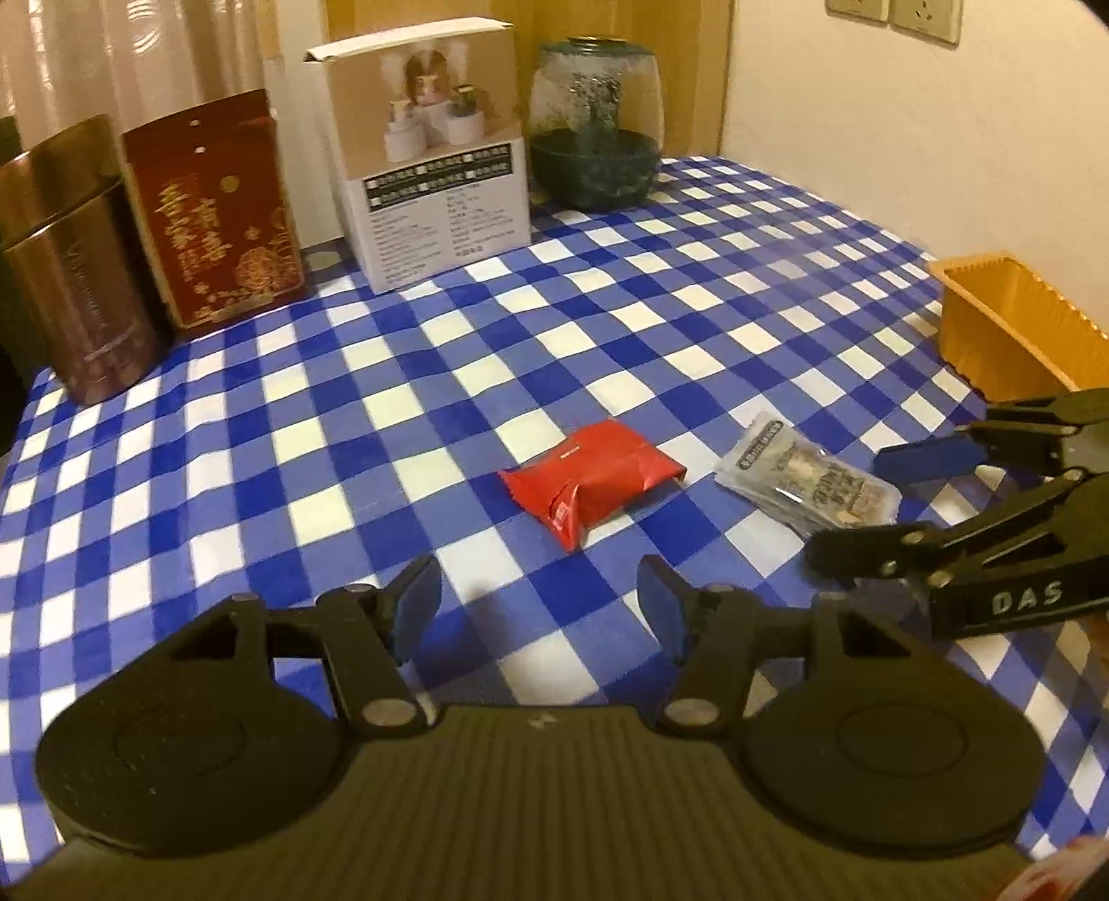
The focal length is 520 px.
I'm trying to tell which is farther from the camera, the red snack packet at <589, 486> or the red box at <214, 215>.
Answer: The red box
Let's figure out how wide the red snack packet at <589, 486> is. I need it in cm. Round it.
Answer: Approximately 4 cm
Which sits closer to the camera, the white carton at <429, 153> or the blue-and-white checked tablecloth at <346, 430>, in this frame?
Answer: The blue-and-white checked tablecloth
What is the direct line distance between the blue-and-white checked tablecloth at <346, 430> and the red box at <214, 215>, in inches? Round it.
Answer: Approximately 8 in
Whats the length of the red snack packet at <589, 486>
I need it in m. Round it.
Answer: Approximately 0.06 m
